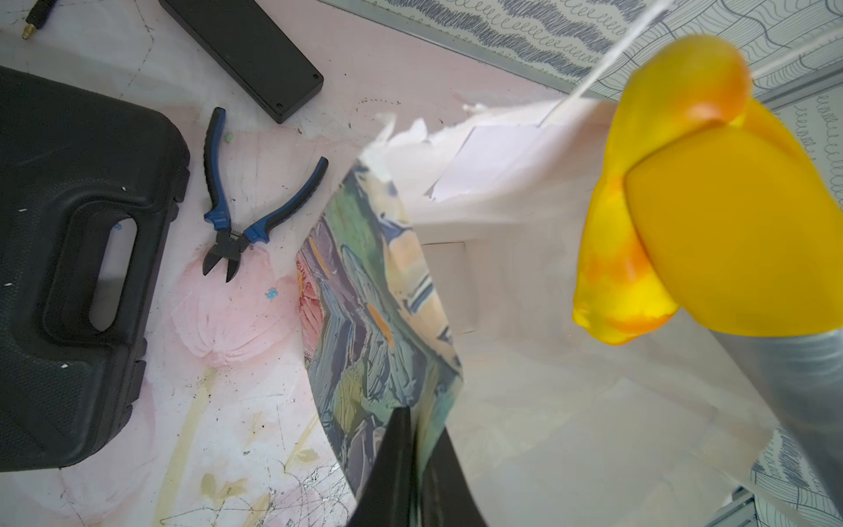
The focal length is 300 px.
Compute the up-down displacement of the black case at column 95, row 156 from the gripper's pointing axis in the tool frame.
up 5.5 centimetres
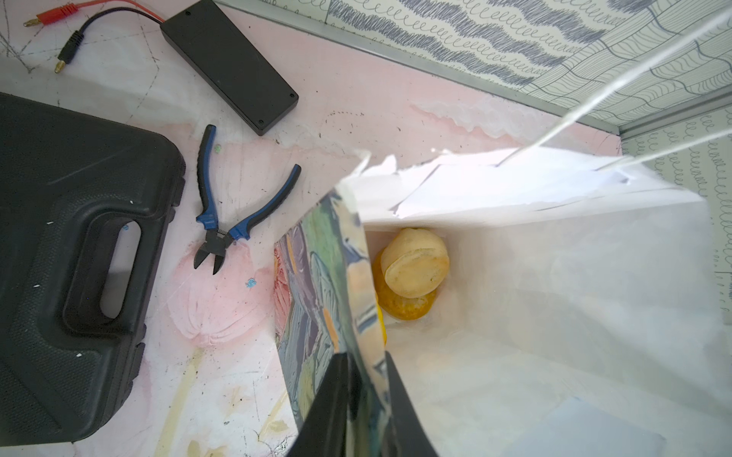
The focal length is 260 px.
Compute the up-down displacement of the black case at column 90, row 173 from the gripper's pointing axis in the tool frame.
up 2.9 centimetres
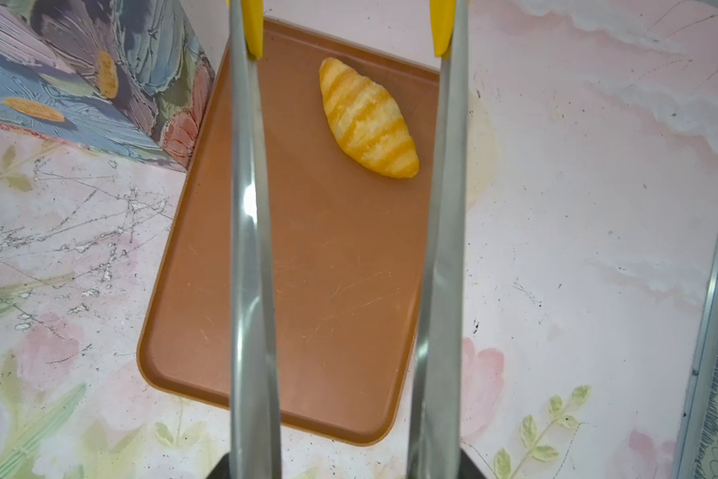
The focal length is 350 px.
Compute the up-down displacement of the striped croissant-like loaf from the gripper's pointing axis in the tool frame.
up 4.9 centimetres
